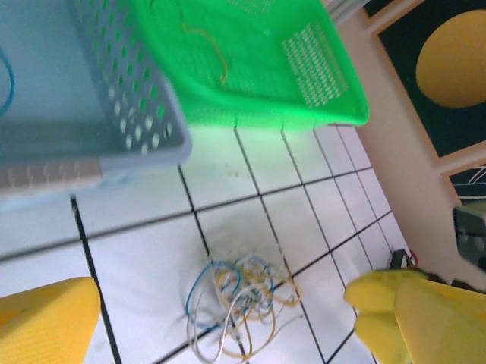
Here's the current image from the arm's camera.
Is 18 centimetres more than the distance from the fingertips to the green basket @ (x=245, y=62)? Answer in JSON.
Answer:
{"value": false}
